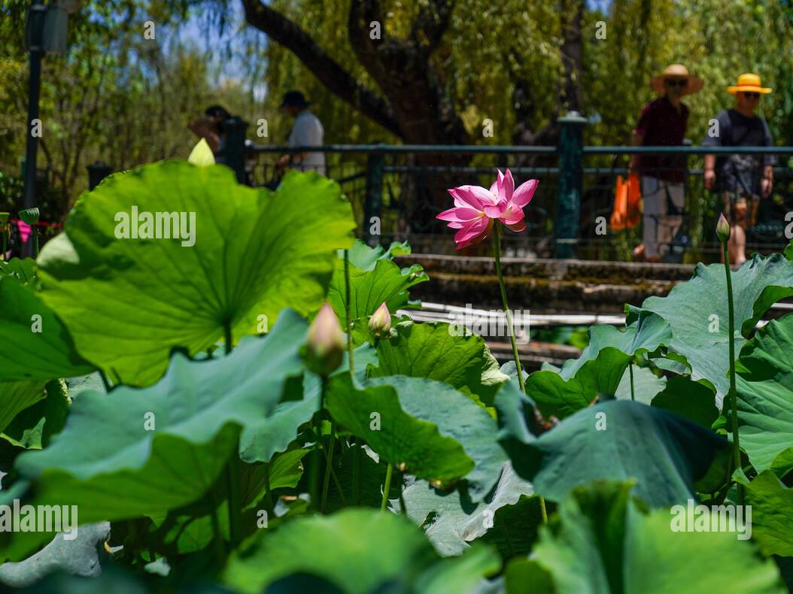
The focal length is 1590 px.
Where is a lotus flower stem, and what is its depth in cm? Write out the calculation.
Position in the image: (730, 348)
Edge pixels: (721, 215), (740, 503)
Apparent span = √((740 − 721)² + (503 − 215)²) = 289 px
Actual span ≈ 64.3 cm
Depth = focal length × actual span ÷ apparent span = 1590 × 64.3 ÷ 289 = 353.8 cm
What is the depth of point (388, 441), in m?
3.412
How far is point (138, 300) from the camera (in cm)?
337.7
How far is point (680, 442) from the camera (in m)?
3.383
